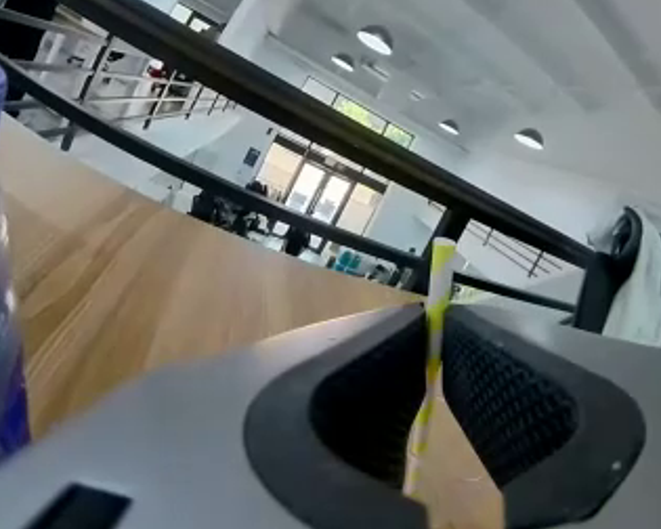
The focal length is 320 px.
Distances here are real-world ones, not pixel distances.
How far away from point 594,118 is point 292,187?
6.96 metres

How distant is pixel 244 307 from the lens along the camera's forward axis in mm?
411

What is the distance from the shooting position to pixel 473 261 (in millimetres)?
6411

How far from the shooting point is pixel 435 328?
10.9 centimetres

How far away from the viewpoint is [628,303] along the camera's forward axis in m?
0.57

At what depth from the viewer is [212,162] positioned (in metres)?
7.58

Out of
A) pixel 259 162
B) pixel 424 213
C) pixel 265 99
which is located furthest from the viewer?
pixel 259 162

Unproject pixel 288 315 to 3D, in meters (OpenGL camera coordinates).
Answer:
(-0.054, -0.066, -0.436)

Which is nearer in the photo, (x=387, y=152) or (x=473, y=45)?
(x=387, y=152)

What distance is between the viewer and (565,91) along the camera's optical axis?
3.91 meters

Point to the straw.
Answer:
[435,309]

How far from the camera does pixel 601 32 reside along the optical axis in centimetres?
219.8

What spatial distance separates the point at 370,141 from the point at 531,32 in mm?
4672

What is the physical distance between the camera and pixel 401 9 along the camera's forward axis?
163.95 inches

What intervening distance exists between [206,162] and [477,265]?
6.65m

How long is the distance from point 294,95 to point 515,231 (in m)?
0.67

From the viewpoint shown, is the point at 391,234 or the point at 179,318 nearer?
the point at 179,318

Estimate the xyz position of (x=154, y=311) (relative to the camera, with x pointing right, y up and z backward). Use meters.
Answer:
(-0.176, -0.053, -0.332)
